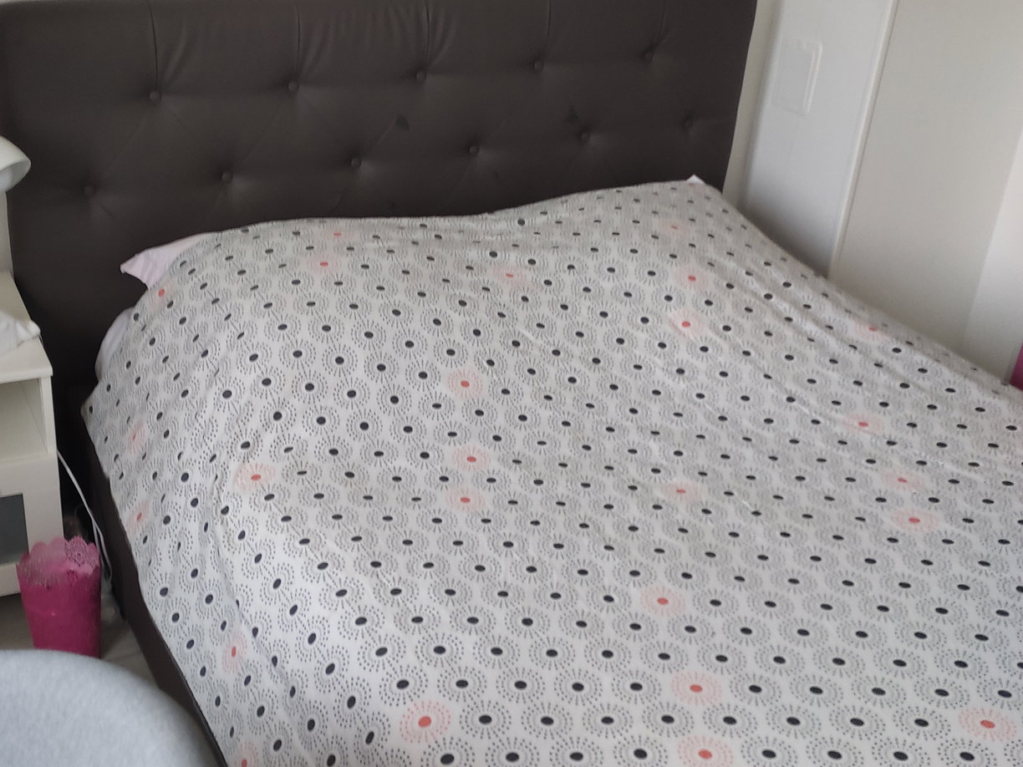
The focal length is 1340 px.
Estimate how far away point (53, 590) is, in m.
2.32
